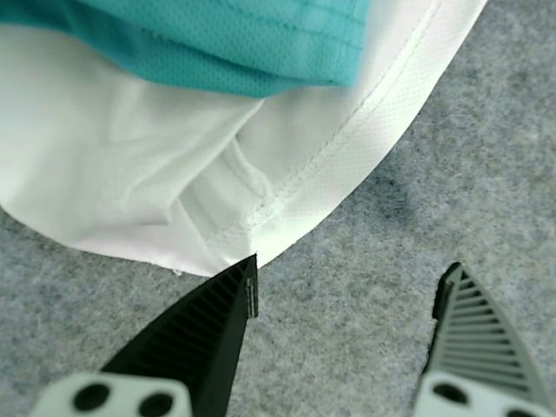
Please estimate how far the teal shirt seen at (x=218, y=44) lies from the white shirt seen at (x=105, y=174). Round it.
Answer:
4 cm
Can you tell how far the surface at (x=181, y=238) is from the camera? Round it.
Answer:
11 cm
Which of the surface at (x=21, y=98) and the surface at (x=430, y=297) is at the front, depth-wise?
Answer:
The surface at (x=21, y=98)
Work out how far the white shirt seen at (x=105, y=174) is from the camera's viewpoint. Round it.
Answer:
10 cm
